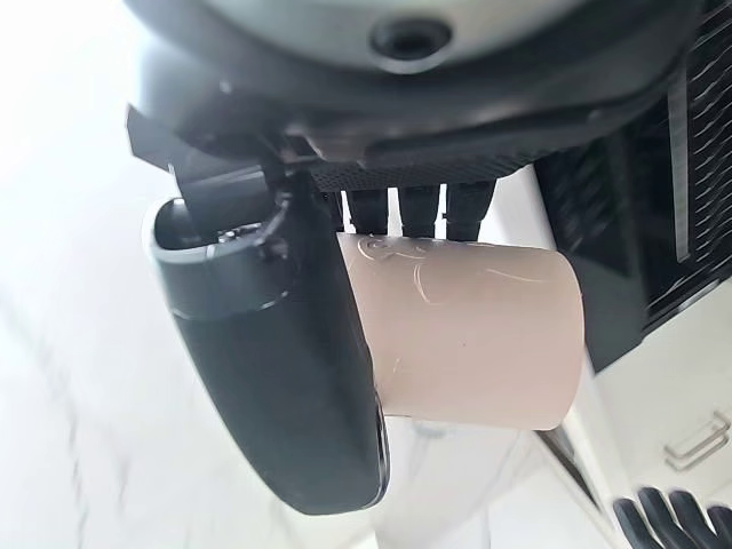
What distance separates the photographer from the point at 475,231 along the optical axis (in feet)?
0.448

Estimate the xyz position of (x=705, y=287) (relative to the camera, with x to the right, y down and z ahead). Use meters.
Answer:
(0.421, 0.002, 0.423)

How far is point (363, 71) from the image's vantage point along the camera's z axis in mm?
47

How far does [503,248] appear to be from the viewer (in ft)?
0.429

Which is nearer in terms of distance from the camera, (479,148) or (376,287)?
(479,148)

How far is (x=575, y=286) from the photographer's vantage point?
11.4 centimetres

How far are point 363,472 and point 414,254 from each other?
7.8 centimetres

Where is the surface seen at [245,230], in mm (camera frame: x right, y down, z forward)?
(-20, -9, 57)

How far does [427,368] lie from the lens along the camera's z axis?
116 mm

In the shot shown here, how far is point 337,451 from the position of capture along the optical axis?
0.250ft

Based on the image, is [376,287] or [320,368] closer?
[320,368]

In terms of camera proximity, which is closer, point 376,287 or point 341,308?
point 341,308

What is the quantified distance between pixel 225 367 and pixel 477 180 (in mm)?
71

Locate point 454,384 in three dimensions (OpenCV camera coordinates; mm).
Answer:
(30, 33, 116)

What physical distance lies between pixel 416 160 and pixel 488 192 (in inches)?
2.67

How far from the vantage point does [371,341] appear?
4.72 inches

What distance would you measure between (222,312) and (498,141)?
0.167 feet

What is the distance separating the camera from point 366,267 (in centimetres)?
12.6

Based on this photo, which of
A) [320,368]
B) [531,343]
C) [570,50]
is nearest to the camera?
[570,50]

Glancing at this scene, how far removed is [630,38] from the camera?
4.3 cm

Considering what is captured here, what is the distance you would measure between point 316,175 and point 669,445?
0.791 m

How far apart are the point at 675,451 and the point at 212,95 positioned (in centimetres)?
85.2

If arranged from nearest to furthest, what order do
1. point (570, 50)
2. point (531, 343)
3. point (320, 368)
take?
point (570, 50) → point (320, 368) → point (531, 343)
